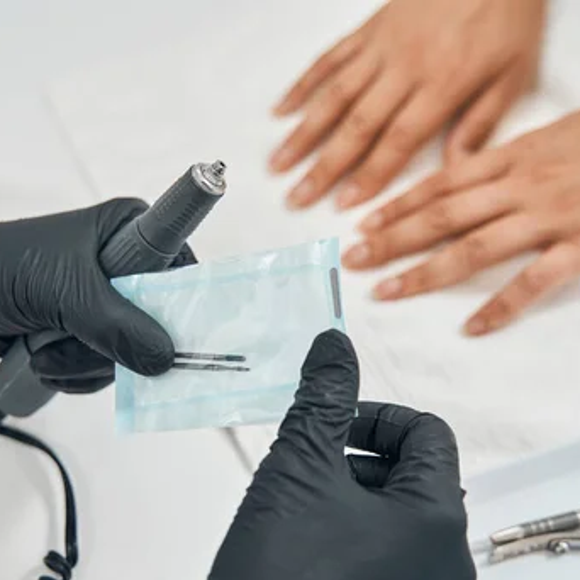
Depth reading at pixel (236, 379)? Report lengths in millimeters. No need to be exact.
558 millimeters

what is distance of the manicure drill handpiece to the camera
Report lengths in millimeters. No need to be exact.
591 millimeters

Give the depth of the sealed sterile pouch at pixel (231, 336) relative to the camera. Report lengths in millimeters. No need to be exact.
560 millimeters

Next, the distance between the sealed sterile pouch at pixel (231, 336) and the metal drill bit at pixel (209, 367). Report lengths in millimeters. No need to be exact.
17 millimeters

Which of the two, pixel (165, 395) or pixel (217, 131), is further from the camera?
Pixel (217, 131)

